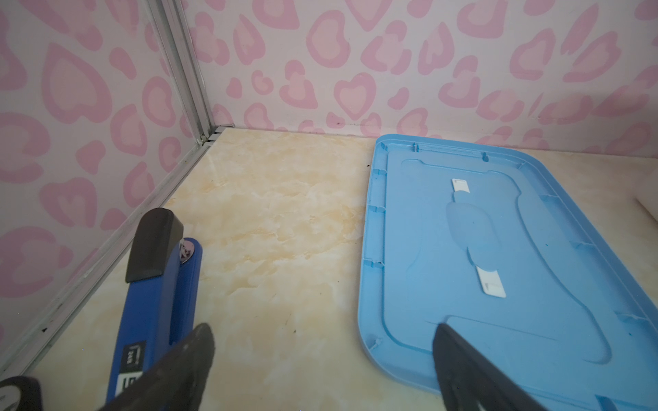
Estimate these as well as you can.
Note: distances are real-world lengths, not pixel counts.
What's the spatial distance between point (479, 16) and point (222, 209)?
43.6 centimetres
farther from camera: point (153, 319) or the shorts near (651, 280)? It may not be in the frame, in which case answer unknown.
unknown
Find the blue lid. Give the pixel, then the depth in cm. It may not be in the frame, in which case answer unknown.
(499, 266), 23.0 centimetres
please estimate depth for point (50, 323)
21.2 centimetres
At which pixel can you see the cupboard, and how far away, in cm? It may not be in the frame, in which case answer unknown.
unknown
